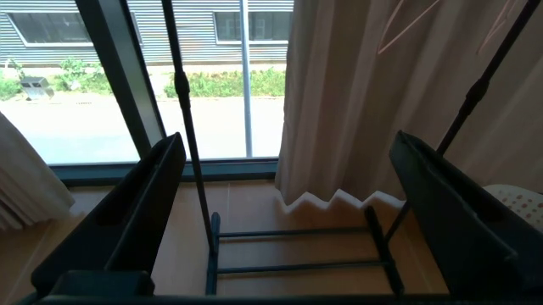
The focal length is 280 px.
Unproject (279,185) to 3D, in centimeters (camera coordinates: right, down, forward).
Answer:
(5.0, 16.2, 135.9)

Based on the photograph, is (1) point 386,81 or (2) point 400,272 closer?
(1) point 386,81

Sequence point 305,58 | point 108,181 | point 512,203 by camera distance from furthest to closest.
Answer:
point 108,181 → point 512,203 → point 305,58

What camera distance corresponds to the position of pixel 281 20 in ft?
3.877

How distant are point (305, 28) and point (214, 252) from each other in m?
0.949

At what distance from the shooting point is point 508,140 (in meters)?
1.180

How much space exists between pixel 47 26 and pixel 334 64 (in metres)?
1.074

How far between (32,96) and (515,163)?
221.8 cm

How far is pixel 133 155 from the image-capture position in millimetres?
1463

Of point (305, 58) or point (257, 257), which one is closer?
point (305, 58)

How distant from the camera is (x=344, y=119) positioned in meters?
1.029

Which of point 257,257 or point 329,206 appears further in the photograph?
point 329,206

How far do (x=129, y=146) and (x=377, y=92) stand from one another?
1.208 meters

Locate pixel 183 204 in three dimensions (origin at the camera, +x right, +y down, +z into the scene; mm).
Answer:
(-436, 269, 1413)

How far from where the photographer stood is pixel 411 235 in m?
1.317

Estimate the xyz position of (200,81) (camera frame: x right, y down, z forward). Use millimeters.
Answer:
(-311, -319, 1261)

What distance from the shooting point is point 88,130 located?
1.333m

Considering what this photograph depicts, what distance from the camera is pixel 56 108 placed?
1239 mm

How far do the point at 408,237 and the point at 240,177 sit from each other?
0.878 metres

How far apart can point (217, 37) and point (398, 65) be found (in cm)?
71.0

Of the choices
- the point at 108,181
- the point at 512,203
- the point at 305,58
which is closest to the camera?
the point at 305,58

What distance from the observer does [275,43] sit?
1.241m

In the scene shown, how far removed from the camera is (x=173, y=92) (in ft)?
4.067
